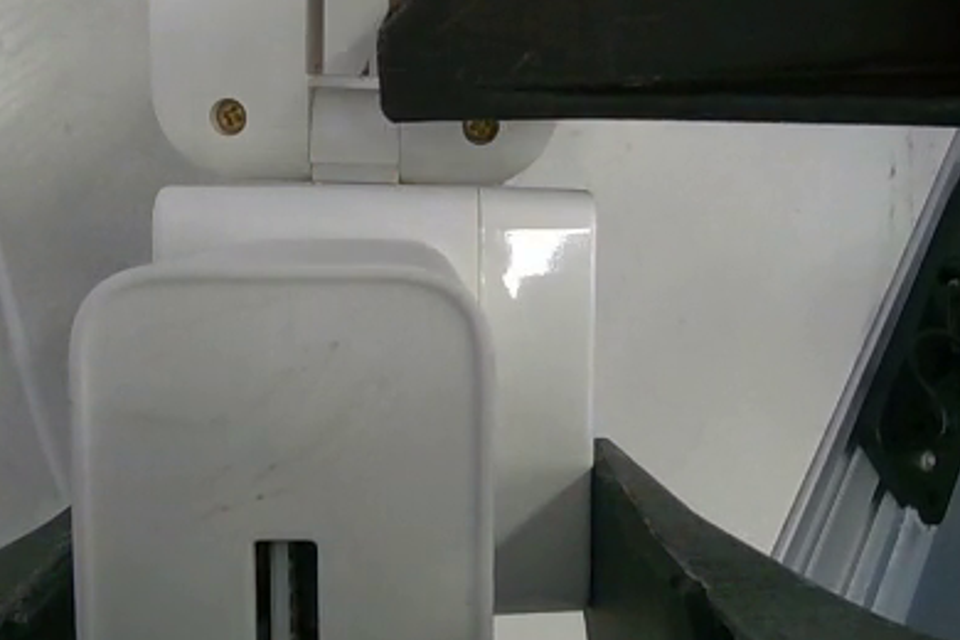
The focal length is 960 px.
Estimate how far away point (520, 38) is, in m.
0.123
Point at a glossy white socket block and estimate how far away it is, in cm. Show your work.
Location: (291, 392)
Edge pixels: (77, 558), (491, 558)
Size in pixels = 491 - 77 = 414 px
Actual size ≈ 3.6 cm
Distance from the camera = focal length × actual size / size in pixels = 960 × 3.6 / 414 = 8.3 cm
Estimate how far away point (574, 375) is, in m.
0.133
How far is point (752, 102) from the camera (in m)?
0.117
